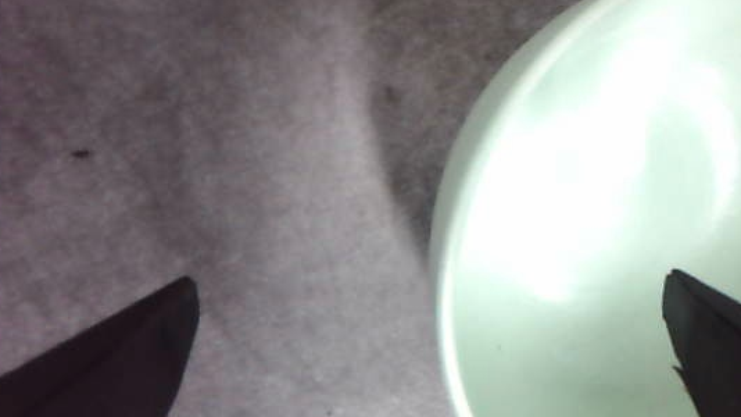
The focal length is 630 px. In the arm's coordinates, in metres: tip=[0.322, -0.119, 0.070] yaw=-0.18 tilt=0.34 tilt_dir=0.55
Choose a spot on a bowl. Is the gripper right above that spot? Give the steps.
Bowl: at (659, 209)
Where the gripper would land: (438, 291)
Gap right in the picture ≈ 0.078 m
Gap up in the picture ≈ 0.001 m
Picture right, in the arm's axes = (cos(yaw), sin(yaw)) = (cos(-0.18), sin(-0.18)) = (0.984, -0.179)
Picture up, in the arm's axes = (-sin(yaw), cos(yaw)) = (0.179, 0.984)
Move = gap right × picture right + gap up × picture up = 0.078 × (0.984, -0.179) + 0.001 × (0.179, 0.984) = (0.077, -0.013) m
Target = tip + move = (0.322, -0.119) + (0.077, -0.013) = (0.399, -0.132) m
Length of the move = √(0.077² + (-0.013)²) = 0.078 m
Lined up (within 0.02 m)? 0.078 ≥ 0.02, so no
